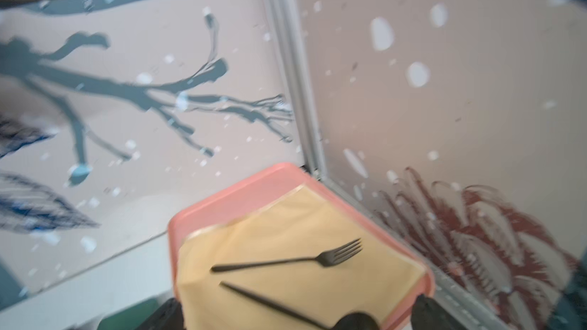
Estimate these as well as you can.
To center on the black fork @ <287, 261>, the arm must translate left.
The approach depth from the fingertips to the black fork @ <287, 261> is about 18 cm.
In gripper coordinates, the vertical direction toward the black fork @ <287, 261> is down.
